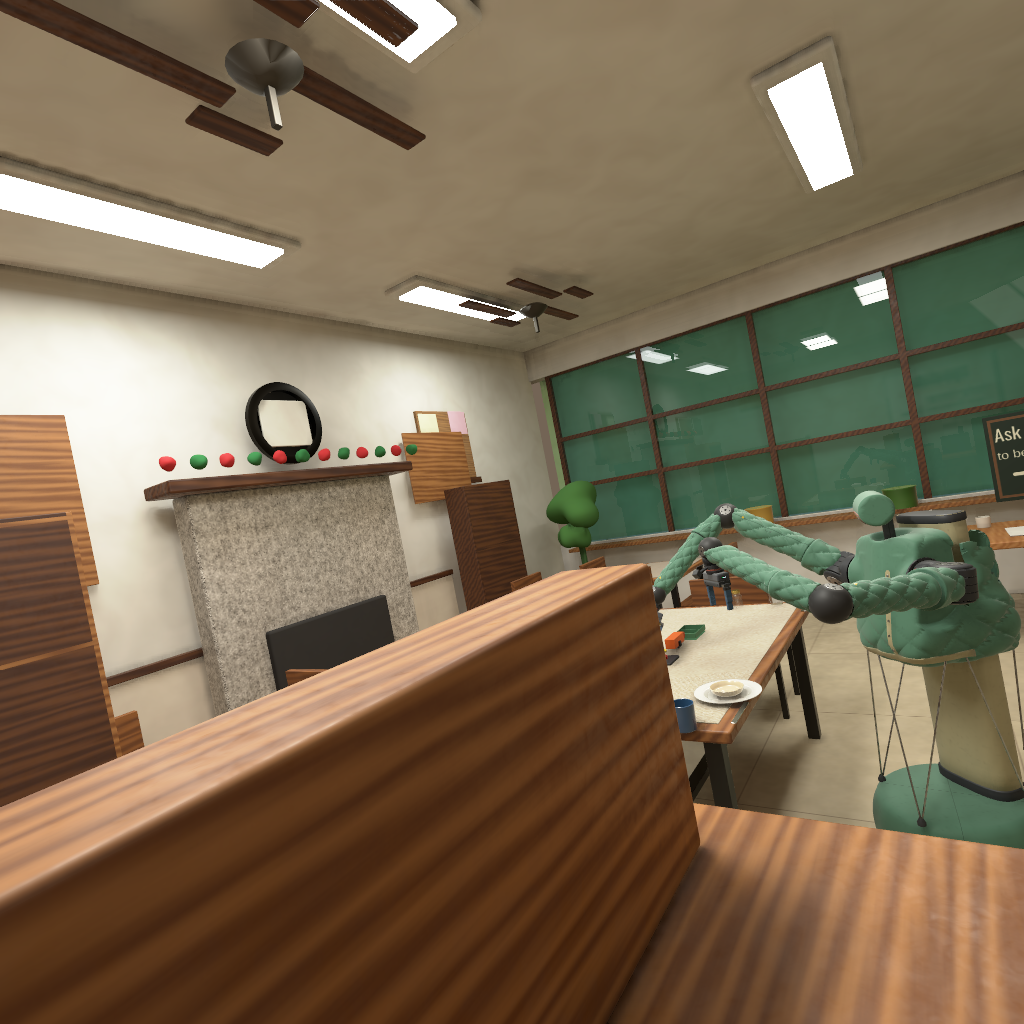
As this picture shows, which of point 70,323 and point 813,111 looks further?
point 70,323

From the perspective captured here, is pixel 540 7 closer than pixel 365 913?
No

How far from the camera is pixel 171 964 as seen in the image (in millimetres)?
361

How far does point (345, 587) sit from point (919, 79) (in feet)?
15.23

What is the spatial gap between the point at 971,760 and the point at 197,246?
4.32 meters

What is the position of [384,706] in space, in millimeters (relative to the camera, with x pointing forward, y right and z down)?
(521, -111, 169)

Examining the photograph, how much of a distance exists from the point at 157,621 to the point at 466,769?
12.195 ft

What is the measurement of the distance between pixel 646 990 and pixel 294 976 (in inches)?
21.79

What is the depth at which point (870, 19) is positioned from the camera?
2644 millimetres

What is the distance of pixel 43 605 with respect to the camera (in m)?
2.79

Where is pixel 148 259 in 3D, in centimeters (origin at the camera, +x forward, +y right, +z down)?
(350.3, -212.8, -147.8)

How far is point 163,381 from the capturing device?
12.667 feet

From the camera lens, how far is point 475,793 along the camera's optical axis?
59.6cm

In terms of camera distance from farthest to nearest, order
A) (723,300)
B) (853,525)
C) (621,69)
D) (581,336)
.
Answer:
(581,336) > (723,300) > (853,525) > (621,69)

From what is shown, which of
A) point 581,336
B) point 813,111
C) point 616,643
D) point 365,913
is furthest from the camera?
point 581,336

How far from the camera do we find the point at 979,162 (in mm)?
4404

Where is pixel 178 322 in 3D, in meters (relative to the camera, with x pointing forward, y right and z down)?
(3.996, -2.227, -1.266)

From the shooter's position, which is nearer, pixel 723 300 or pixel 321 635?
pixel 321 635

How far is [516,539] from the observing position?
236.70 inches

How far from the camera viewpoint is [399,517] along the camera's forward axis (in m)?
5.37

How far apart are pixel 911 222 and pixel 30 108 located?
6078 millimetres

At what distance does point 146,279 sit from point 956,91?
489.0 cm

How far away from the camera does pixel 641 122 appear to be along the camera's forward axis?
3086mm
